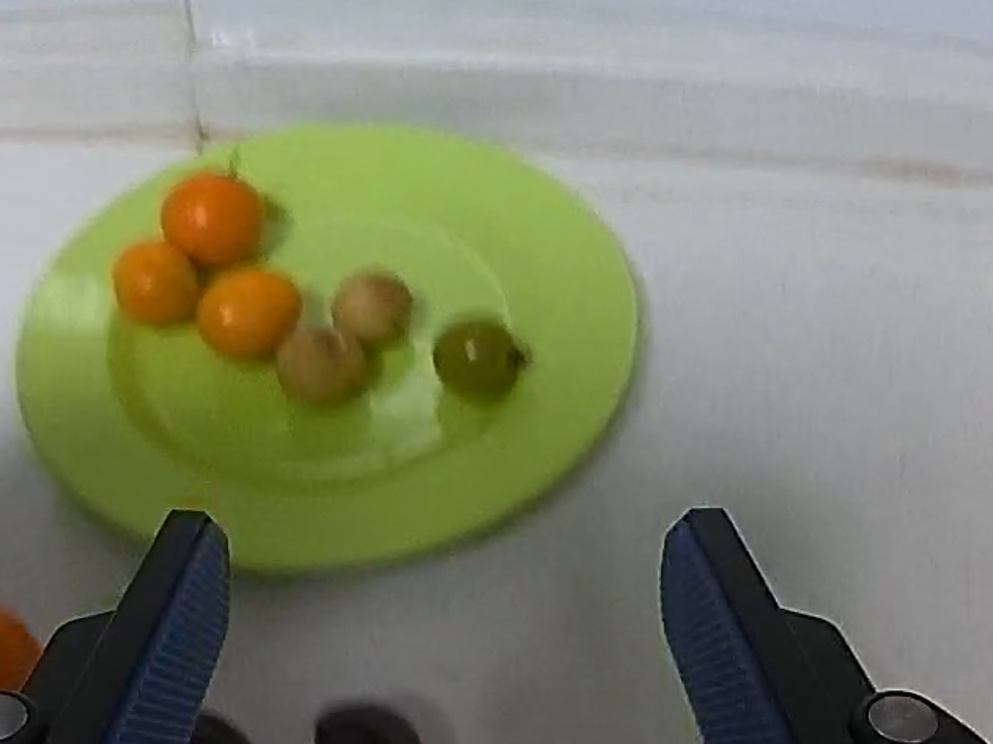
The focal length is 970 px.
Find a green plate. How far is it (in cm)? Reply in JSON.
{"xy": [147, 425], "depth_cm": 30.6}
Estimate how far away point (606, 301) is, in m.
0.331
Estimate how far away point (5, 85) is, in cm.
44.6
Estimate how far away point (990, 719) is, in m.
0.220
